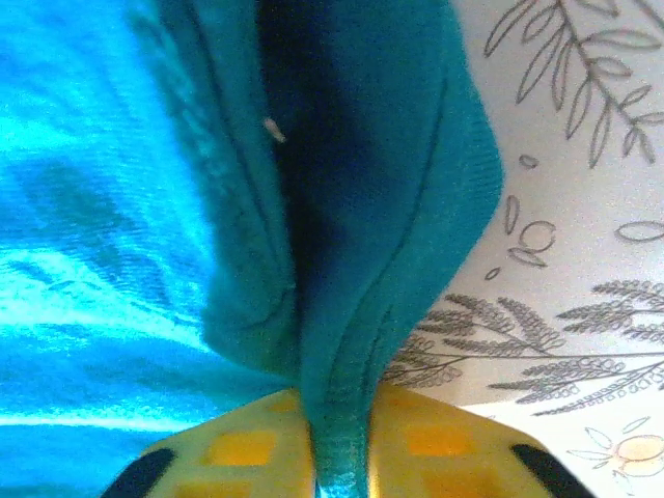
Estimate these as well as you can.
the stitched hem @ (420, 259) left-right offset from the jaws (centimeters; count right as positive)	+1.3
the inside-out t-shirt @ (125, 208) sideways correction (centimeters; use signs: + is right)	-3.7
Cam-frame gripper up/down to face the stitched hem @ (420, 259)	up
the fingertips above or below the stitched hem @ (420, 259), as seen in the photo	below
